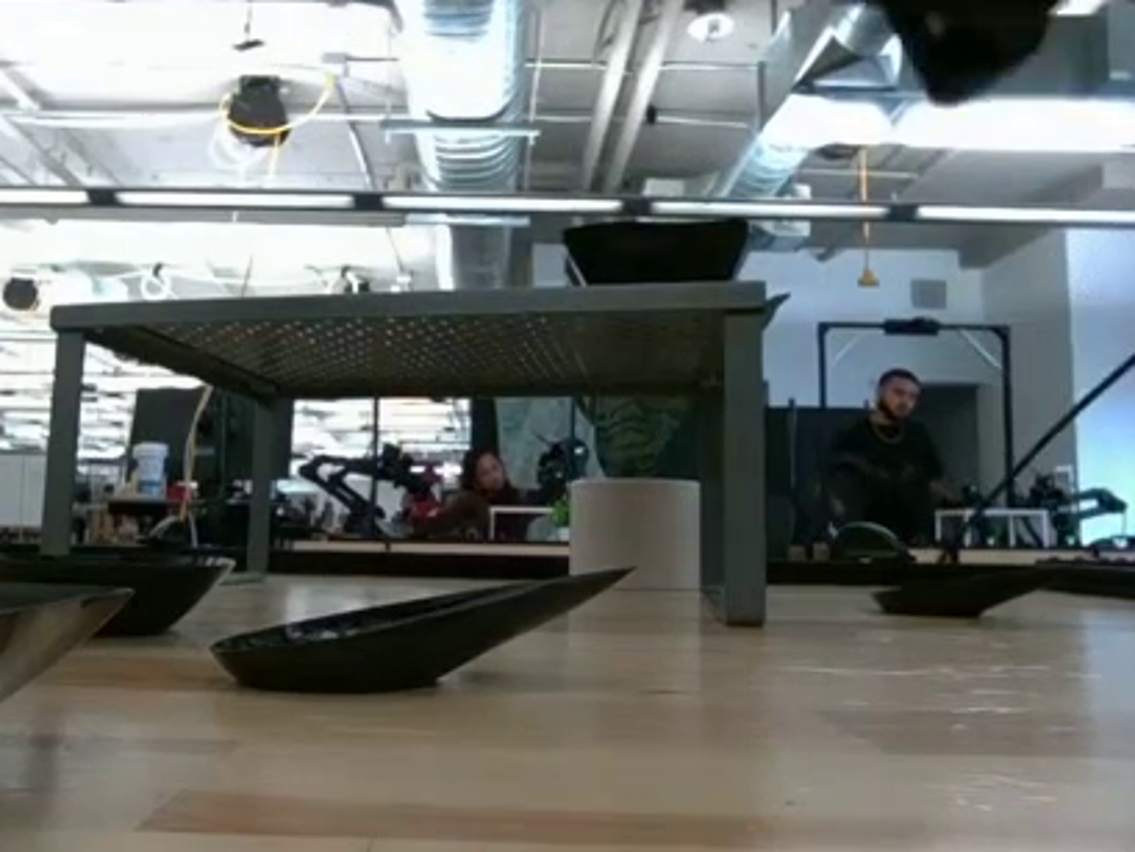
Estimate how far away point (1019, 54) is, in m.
0.301
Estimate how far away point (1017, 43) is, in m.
0.301
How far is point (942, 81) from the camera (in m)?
0.334
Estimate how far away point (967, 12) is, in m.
0.265
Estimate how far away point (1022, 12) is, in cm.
26.7
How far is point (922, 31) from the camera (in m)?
0.333
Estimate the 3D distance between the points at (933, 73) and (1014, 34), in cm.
5.6
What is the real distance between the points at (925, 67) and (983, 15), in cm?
7.0
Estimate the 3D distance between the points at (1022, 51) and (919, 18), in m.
0.045
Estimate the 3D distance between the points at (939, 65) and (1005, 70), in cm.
2.7
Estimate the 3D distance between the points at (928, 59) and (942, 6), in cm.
8.2
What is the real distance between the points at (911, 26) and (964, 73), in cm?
3.1
